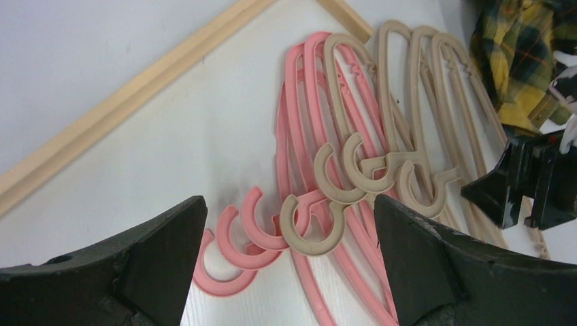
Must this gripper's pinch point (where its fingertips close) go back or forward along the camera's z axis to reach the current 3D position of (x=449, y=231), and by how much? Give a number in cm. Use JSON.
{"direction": "back", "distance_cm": 5.5}

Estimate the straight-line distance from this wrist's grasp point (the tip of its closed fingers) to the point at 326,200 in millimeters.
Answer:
200

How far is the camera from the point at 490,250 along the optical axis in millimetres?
79

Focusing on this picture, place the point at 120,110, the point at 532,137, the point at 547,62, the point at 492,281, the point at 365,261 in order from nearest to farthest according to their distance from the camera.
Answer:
the point at 492,281
the point at 532,137
the point at 120,110
the point at 365,261
the point at 547,62

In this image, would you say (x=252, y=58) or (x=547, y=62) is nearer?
(x=252, y=58)

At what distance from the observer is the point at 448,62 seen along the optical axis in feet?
1.503

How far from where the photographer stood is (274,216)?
0.335 metres

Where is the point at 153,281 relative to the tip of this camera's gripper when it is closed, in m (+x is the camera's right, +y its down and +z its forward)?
(-0.042, 0.019, -0.057)

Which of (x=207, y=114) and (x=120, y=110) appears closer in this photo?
(x=120, y=110)

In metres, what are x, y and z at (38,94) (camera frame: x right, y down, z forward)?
(-0.281, -0.077, 0.321)

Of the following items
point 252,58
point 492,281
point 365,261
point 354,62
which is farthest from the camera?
point 354,62

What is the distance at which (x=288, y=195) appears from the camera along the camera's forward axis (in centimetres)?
32.7

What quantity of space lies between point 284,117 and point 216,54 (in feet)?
0.394

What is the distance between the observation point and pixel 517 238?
0.424 meters

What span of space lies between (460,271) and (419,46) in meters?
0.445

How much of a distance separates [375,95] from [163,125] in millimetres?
284

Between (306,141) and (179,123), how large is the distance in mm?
155

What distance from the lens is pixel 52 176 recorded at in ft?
0.997

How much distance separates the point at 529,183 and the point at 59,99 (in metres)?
0.503

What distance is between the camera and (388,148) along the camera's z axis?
386 mm

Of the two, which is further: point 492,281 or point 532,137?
point 532,137

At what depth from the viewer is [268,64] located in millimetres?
390

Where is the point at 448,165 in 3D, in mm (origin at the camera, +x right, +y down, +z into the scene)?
(221, 2, 417)

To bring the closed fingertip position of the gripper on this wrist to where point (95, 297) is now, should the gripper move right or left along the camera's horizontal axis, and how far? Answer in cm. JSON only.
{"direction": "left", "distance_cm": 4.2}

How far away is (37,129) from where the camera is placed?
314 millimetres

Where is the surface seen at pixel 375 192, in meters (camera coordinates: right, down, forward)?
(0.098, 0.034, 0.350)

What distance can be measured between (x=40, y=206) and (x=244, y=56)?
0.283 meters
